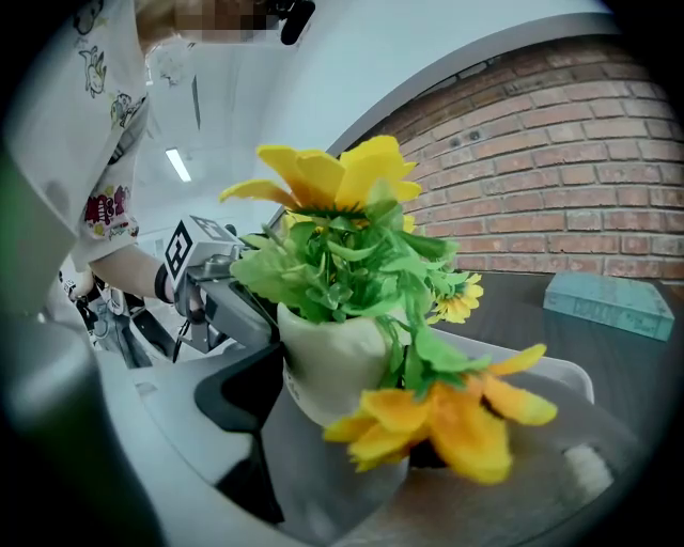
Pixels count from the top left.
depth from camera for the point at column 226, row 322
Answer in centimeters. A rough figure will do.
Approximately 11 centimeters.
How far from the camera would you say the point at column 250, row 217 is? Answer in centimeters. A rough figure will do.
Depth: 362 centimeters.
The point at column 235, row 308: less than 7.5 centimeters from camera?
no
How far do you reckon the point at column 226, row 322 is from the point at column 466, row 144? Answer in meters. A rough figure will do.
~0.70 meters
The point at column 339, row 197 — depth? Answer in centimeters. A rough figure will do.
I'd estimate 7 centimeters.
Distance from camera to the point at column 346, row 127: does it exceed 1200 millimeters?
no
